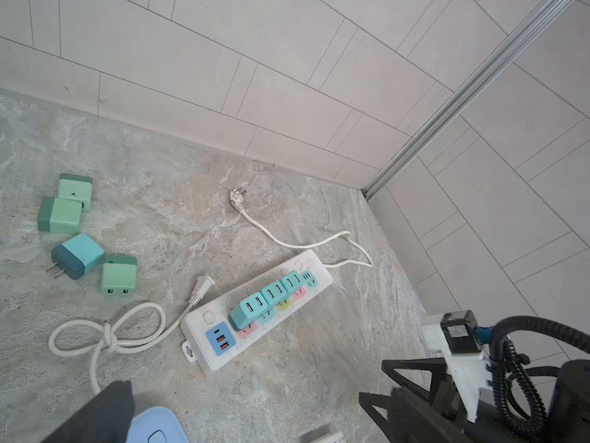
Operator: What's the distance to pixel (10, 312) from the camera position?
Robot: 265 millimetres
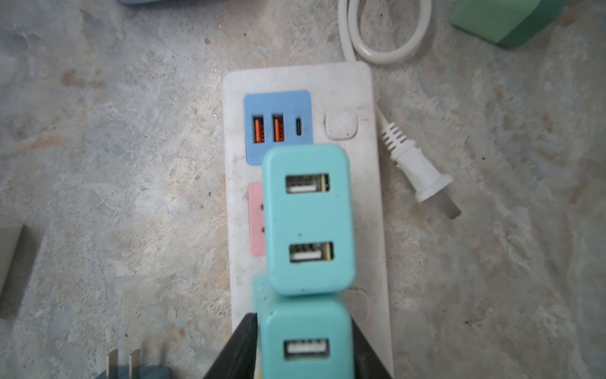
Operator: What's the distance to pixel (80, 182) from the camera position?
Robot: 145 millimetres
